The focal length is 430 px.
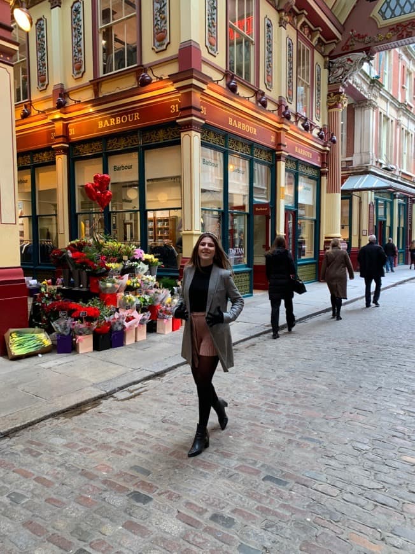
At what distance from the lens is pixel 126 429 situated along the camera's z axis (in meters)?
4.23

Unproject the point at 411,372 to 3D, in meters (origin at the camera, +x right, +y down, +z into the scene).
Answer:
(2.85, 1.33, 5.98)

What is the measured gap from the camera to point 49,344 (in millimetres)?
6941

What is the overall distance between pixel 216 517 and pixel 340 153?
16147 millimetres

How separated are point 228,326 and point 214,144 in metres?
7.90

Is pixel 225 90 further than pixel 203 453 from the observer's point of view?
Yes

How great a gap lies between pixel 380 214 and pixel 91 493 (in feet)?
78.4

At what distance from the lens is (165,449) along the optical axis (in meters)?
3.80

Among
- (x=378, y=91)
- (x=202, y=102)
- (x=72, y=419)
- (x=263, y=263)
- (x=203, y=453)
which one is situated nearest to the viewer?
(x=203, y=453)

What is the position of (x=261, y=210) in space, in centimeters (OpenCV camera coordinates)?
(171, -209, 1341)

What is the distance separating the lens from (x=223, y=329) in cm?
375

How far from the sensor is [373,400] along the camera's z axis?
4914mm

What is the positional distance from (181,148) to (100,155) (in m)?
2.98

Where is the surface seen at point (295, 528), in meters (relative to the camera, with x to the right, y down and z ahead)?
(0.56, 1.62, 2.75)

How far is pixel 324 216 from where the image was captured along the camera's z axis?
16750mm

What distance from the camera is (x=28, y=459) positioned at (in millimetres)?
3711

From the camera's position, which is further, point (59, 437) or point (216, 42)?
point (216, 42)

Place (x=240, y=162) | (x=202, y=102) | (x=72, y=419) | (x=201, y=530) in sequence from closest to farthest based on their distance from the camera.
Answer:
(x=201, y=530)
(x=72, y=419)
(x=202, y=102)
(x=240, y=162)

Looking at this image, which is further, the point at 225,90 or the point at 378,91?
the point at 378,91

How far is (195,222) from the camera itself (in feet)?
32.7

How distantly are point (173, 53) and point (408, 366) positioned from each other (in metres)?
8.25

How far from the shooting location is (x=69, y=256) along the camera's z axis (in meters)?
7.70

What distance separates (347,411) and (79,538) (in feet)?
9.88
